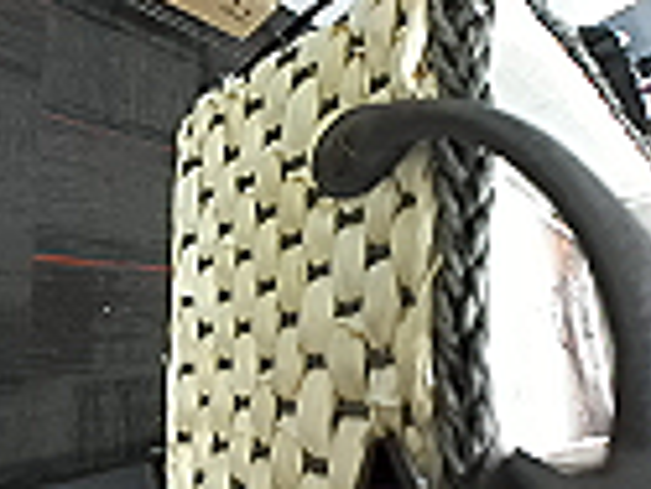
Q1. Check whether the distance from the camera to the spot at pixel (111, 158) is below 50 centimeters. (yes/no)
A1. no

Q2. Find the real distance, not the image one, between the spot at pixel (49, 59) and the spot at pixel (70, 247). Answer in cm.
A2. Just about 43.6 centimeters.

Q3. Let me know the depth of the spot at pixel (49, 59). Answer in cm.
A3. Around 108.1 centimeters.

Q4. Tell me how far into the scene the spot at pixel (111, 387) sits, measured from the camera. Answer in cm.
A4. I'd say 97.3 centimeters.

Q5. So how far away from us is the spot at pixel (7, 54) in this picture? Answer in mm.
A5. 1021 millimeters from the camera.

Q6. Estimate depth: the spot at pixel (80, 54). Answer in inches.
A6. It's about 44.9 inches away.

